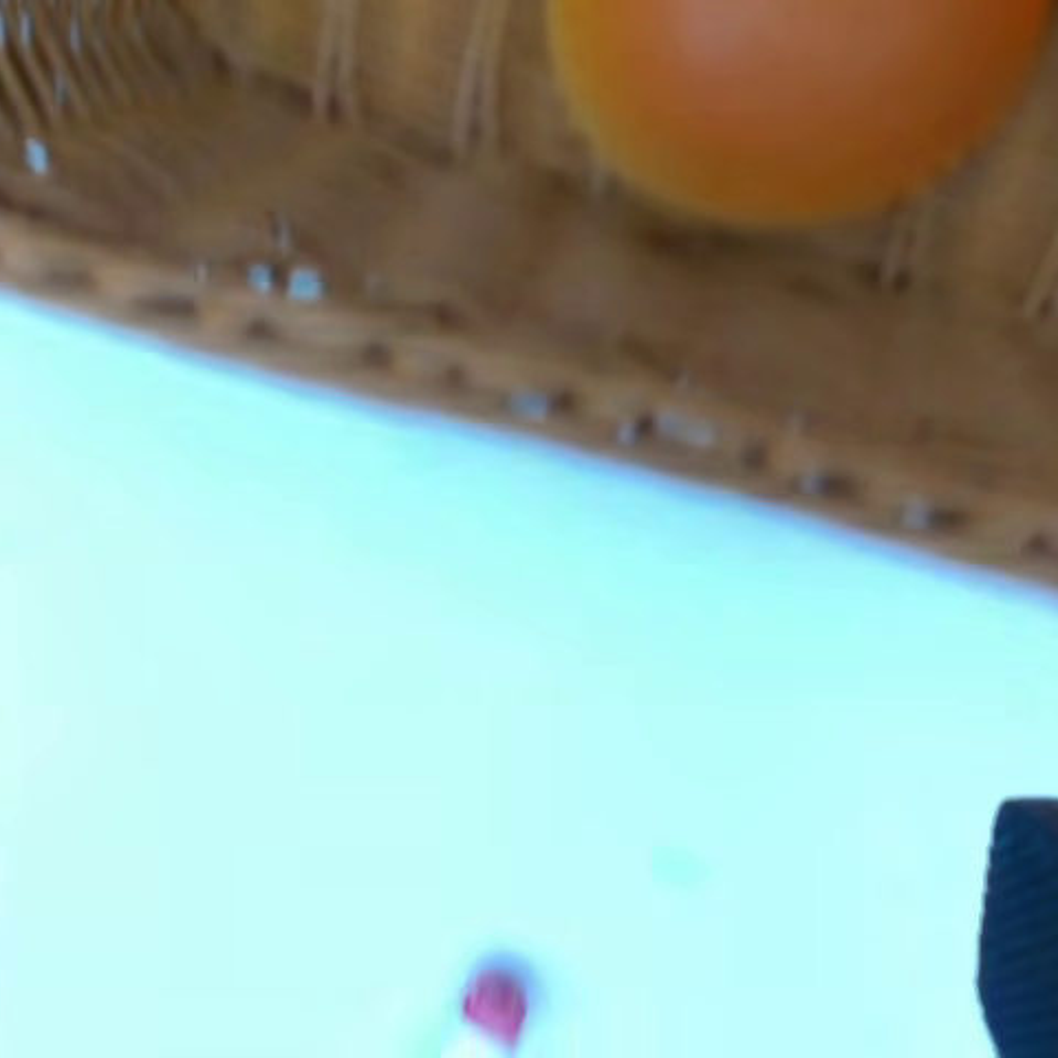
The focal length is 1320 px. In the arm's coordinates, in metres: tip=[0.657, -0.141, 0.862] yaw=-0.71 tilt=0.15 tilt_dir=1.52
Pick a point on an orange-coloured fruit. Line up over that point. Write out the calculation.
Orange-coloured fruit: at (794, 87)
Going straight down, the gripper lands at: (525, 514)
Gap right in the image ≈ 0.039 m
Gap up in the image ≈ 0.072 m
Image right, in the arm's axes = (cos(yaw), sin(yaw)) = (cos(-0.71), sin(-0.71)) = (0.758, -0.652)
Image up, in the arm's axes = (-sin(yaw), cos(yaw)) = (0.652, 0.758)
Move = gap right × image right + gap up × image up = 0.039 × (0.758, -0.652) + 0.072 × (0.652, 0.758) = (0.077, 0.029) m
Goal = tip + move = (0.657, -0.141) + (0.077, 0.029) = (0.734, -0.112) m
Length of the move = √(0.077² + 0.029²) = 0.082 m
Lined up to begin with (within 0.02 m)? 0.082 ≥ 0.02, so no
